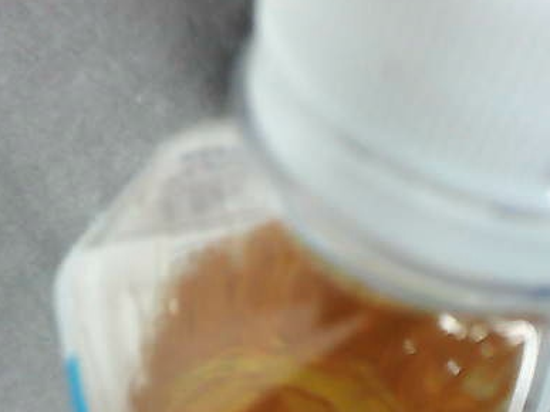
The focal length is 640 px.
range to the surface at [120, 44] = 324 millimeters
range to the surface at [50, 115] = 336 millimeters
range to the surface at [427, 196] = 245 millimeters
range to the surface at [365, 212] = 238 millimeters
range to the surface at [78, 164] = 332 millimeters
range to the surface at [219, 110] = 310 millimeters
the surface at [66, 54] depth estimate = 332 millimeters
